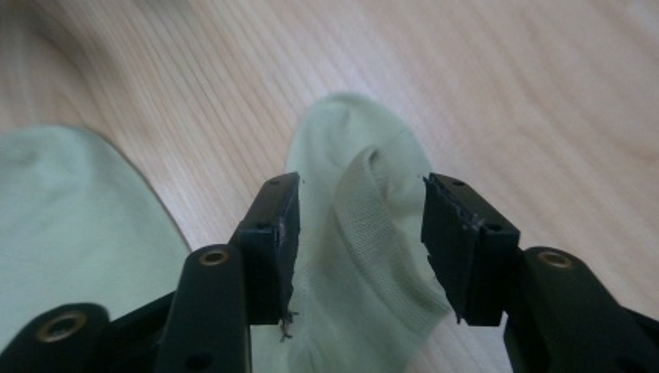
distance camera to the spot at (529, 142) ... 16 cm
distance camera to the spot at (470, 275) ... 7 cm
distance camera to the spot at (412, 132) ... 16 cm
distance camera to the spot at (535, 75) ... 17 cm
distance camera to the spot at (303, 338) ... 12 cm
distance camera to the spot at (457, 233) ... 8 cm
